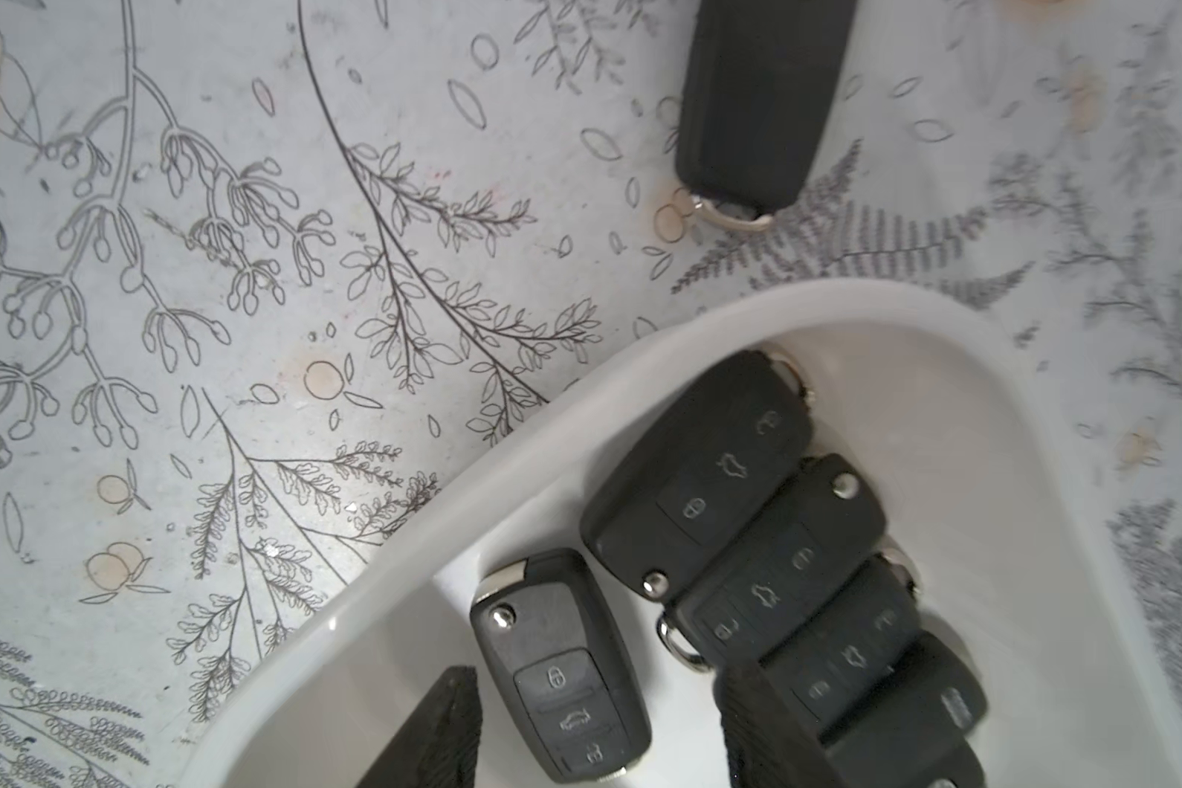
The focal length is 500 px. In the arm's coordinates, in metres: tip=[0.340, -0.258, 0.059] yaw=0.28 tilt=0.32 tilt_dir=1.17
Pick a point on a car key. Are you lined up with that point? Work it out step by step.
Car key: pixel (560, 666)
Spot straight below the gripper: (566, 582)
Error right in the image ≈ -0.003 m
Error up in the image ≈ -0.022 m
Image right, in the arm's axes = (cos(yaw), sin(yaw)) = (cos(0.28), sin(0.28)) = (0.961, 0.276)
Image up, in the arm's axes = (-sin(yaw), cos(yaw)) = (-0.276, 0.961)
Move = error right · image right + error up · image up = -0.003 · (0.961, 0.276) + (-0.022) · (-0.276, 0.961) = (0.003, -0.022) m
Target = tip + move = (0.340, -0.258) + (0.003, -0.022) = (0.343, -0.280) m
Distance to move = √(0.003² + (-0.022)²) = 0.022 m
Lined up (within 0.02 m)? 0.022 ≥ 0.02, so no
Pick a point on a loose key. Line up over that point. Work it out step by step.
Loose key: pixel (766, 74)
Spot straight below the gripper: (566, 582)
Error right in the image ≈ 0.045 m
Error up in the image ≈ 0.111 m
Image right, in the arm's axes = (cos(yaw), sin(yaw)) = (cos(0.28), sin(0.28)) = (0.961, 0.276)
Image up, in the arm's axes = (-sin(yaw), cos(yaw)) = (-0.276, 0.961)
Move = error right · image right + error up · image up = 0.045 · (0.961, 0.276) + 0.111 · (-0.276, 0.961) = (0.013, 0.119) m
Target = tip + move = (0.340, -0.258) + (0.013, 0.119) = (0.353, -0.139) m
Distance to move = √(0.013² + 0.119²) = 0.120 m
Lined up already (within 0.02 m)? 0.120 ≥ 0.02, so no
